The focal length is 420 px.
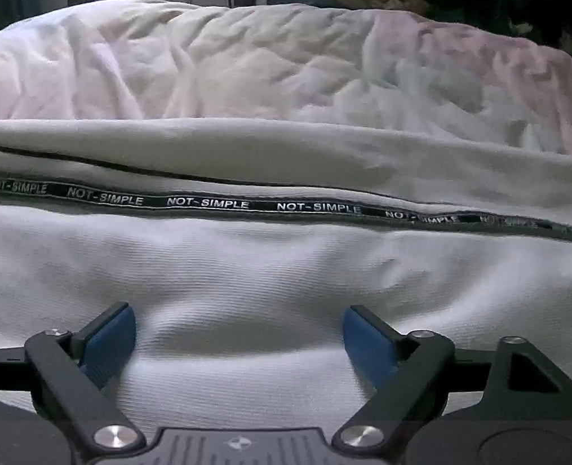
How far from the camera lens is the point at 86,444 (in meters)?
0.056

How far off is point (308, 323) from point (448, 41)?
42.7 centimetres

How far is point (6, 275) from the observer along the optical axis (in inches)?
5.78

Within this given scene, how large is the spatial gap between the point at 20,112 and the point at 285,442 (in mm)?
330

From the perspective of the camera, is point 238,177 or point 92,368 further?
point 238,177

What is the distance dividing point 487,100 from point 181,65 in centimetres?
30.0

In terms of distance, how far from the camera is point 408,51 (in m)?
0.411

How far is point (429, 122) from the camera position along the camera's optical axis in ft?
1.125

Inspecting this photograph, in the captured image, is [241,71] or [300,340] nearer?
[300,340]

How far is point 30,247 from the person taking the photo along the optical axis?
158mm

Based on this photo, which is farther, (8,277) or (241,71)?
(241,71)

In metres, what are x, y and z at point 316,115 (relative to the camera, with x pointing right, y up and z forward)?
(0.026, 0.095, 0.334)

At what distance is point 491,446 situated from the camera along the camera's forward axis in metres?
0.056

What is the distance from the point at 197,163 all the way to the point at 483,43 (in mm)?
424

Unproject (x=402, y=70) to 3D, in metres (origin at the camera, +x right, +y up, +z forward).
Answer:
(0.120, 0.160, 0.390)

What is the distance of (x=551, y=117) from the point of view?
0.368m

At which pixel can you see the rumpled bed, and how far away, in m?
[237, 69], 0.364 m

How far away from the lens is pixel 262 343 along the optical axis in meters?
0.141
